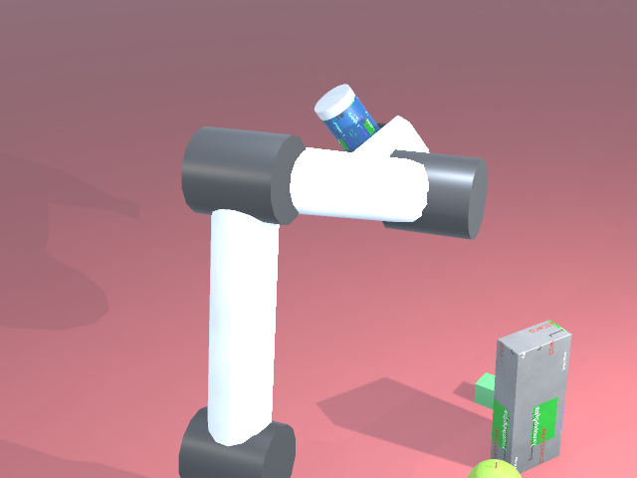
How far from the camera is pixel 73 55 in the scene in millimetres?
3245

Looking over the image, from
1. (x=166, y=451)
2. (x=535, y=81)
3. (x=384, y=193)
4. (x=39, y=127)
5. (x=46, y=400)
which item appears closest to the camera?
(x=384, y=193)

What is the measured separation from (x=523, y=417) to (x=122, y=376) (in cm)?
63.7

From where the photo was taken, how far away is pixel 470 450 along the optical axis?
45.96 inches

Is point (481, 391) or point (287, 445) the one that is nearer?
point (287, 445)

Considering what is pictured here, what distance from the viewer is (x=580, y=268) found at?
5.254 feet

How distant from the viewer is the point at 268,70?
9.606 ft

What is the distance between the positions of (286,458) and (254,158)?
371 mm

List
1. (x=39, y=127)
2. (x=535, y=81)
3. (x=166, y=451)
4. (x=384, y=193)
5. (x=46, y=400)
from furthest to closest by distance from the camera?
1. (x=535, y=81)
2. (x=39, y=127)
3. (x=46, y=400)
4. (x=166, y=451)
5. (x=384, y=193)

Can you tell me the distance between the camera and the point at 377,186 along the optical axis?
37.75 inches

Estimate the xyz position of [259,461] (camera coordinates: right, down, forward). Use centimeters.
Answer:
(-6.7, 25.0, 95.7)

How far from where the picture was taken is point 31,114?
261.4cm

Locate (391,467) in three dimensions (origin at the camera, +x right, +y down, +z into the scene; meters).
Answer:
(0.098, 0.307, 1.145)

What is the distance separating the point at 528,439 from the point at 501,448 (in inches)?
1.48

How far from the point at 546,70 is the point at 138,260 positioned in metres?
1.637

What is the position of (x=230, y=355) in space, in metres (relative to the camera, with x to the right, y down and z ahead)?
(-0.098, 0.129, 0.948)

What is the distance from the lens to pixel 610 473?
1.115m

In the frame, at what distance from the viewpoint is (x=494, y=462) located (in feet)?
3.454

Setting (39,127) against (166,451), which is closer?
(166,451)

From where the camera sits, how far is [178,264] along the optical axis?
5.552 feet

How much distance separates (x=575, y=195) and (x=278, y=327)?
0.807m

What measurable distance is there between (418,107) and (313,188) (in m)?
1.629

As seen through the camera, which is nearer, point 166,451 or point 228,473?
point 228,473
